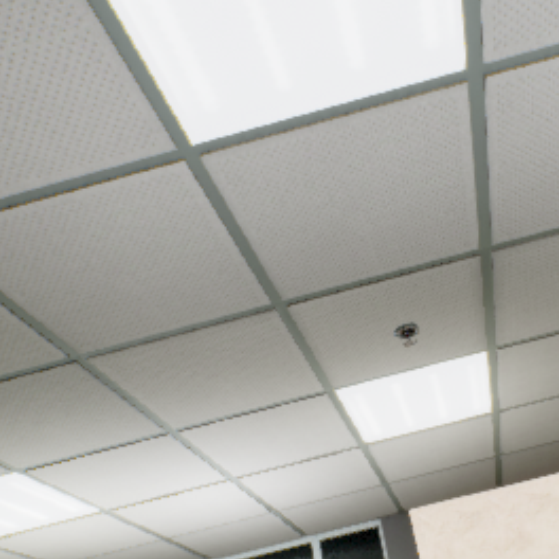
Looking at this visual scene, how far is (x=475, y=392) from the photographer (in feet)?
14.2

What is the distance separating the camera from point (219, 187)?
2.62 metres

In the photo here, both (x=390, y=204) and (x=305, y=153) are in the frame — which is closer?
(x=305, y=153)

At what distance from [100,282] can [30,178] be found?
60 centimetres

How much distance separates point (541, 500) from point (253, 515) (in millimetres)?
2756

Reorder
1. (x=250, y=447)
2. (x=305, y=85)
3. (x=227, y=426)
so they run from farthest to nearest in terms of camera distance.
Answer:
1. (x=250, y=447)
2. (x=227, y=426)
3. (x=305, y=85)

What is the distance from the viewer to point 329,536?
654 centimetres

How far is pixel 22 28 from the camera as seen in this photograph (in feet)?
6.87

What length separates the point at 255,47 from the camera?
218 cm

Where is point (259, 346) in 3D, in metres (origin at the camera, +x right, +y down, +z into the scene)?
(-0.08, 0.36, 3.54)

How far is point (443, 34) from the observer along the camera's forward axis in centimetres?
218

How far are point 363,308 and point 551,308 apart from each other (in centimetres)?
110

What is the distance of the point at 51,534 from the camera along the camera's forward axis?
17.9 feet

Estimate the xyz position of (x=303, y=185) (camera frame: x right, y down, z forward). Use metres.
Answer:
(0.11, -0.34, 2.65)

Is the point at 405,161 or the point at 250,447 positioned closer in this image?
the point at 405,161

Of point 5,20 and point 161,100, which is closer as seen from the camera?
point 5,20

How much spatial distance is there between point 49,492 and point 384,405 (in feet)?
7.66

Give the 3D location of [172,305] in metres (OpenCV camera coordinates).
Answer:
(-0.45, 0.14, 3.18)

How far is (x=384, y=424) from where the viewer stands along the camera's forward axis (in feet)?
15.0

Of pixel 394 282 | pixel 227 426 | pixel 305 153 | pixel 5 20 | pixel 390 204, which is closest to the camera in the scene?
pixel 5 20

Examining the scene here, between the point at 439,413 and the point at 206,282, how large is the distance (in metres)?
2.23

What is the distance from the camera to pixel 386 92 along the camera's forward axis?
2356 millimetres

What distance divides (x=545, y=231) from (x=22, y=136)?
2123 mm
